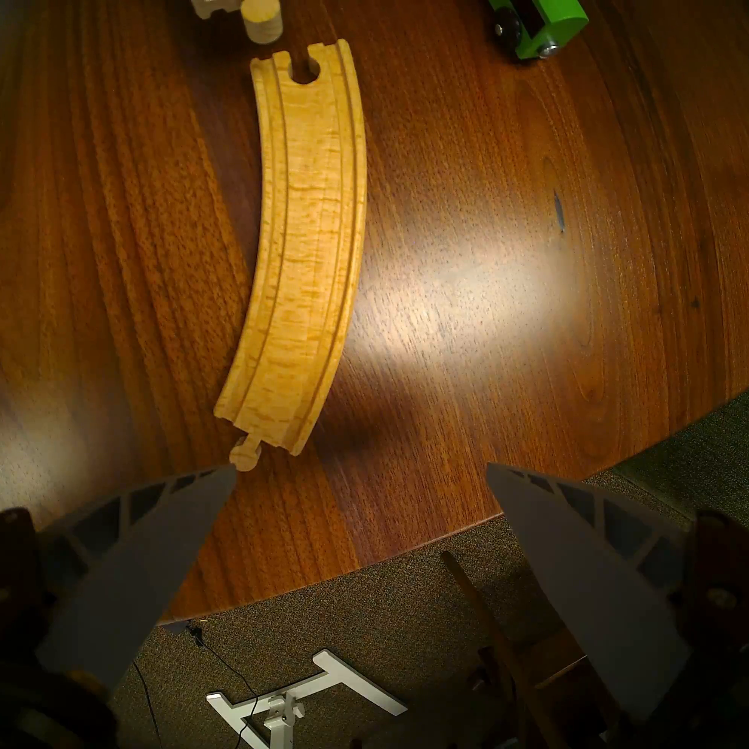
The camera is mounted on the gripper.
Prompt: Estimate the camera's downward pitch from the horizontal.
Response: 77°

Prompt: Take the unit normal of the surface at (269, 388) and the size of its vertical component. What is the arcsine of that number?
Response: 88°

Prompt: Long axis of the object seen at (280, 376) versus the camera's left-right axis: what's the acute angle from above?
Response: 82°

